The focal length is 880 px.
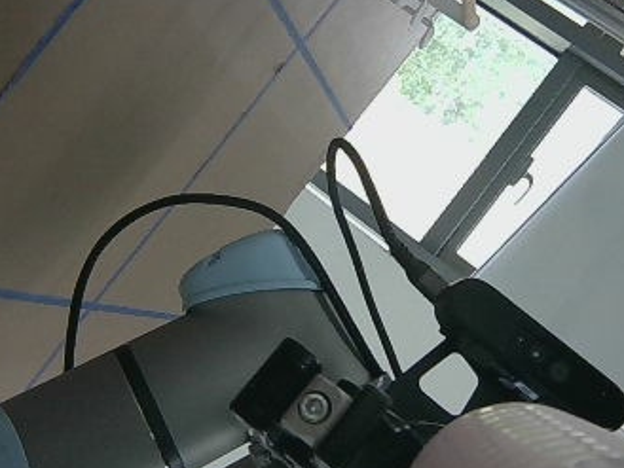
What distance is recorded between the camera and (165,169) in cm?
97.7

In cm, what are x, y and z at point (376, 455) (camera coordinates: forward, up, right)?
(25.3, -6.3, 1.8)

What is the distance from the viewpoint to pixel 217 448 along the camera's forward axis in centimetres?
49.2

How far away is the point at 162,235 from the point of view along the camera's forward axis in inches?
42.77

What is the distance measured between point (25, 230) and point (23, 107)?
15.9 centimetres

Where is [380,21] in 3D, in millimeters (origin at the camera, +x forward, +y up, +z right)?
(1223, 298, 96)

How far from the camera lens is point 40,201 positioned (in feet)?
2.650

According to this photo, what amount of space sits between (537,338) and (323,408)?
0.148 m

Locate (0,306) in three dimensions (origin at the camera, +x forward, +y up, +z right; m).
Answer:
(0.876, -0.070, -0.302)

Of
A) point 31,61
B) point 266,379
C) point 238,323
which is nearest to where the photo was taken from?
point 266,379

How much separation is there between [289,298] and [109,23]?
0.314 m

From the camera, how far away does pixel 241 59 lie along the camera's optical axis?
37.43 inches

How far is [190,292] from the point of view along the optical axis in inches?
21.79

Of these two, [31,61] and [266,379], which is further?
[31,61]

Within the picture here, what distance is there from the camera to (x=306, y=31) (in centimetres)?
103.8

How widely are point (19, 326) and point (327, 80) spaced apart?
522mm

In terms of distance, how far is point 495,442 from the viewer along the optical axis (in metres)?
0.176

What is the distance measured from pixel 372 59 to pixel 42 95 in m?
0.689

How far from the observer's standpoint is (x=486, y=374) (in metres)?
0.377

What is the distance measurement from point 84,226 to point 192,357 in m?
0.447

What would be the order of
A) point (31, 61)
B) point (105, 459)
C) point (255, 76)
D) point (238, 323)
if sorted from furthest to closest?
point (255, 76)
point (31, 61)
point (238, 323)
point (105, 459)

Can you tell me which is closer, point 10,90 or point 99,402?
point 99,402

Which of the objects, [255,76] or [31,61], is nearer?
[31,61]
